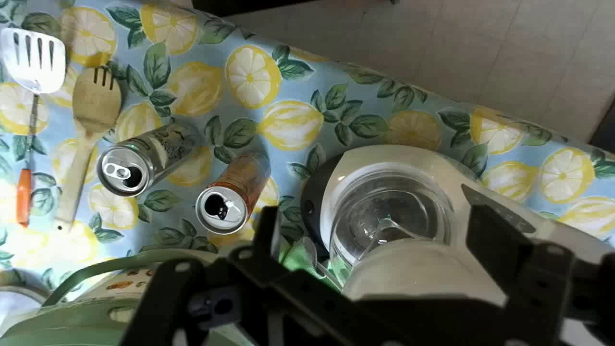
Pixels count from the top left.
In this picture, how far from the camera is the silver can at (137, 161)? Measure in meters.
Approx. 0.355 m.
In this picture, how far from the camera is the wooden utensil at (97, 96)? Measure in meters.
Approx. 0.481 m.
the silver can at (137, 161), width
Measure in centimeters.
Approx. 5.2 cm.
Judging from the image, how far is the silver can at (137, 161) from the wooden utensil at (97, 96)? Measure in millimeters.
Approx. 196 mm.
